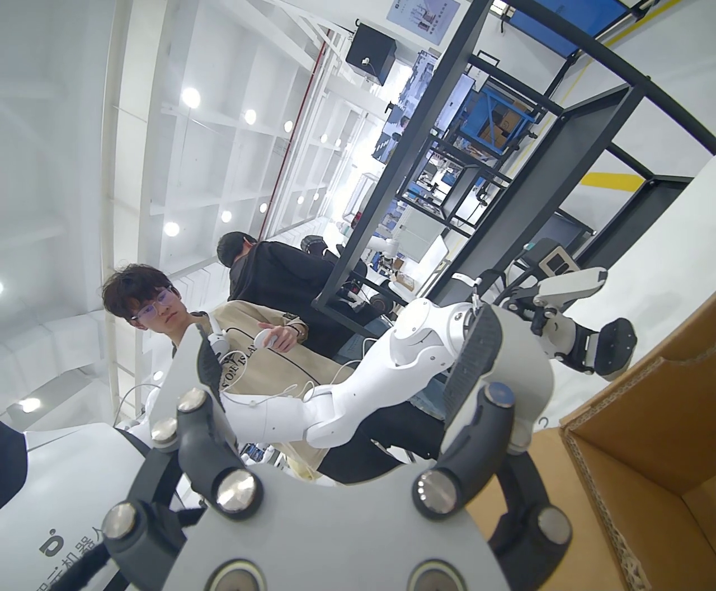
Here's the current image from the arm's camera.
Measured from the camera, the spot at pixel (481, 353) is 8.6 centimetres away.
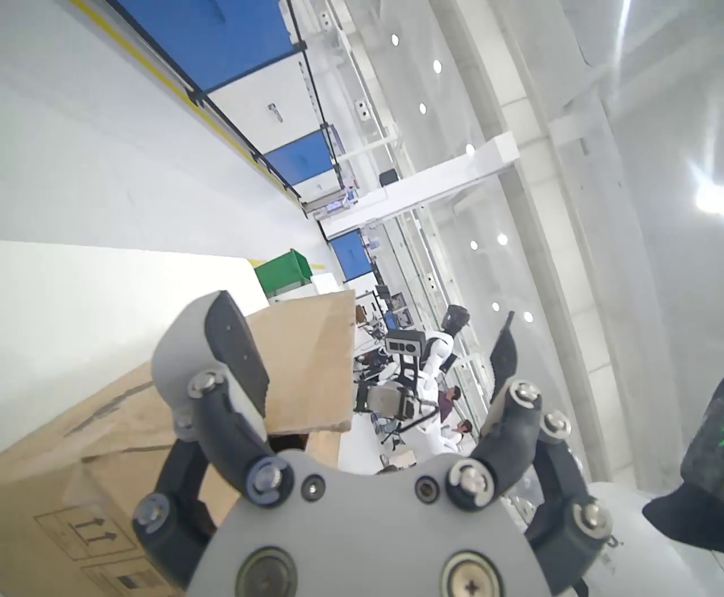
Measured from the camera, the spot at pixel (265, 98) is 256.9 centimetres away.
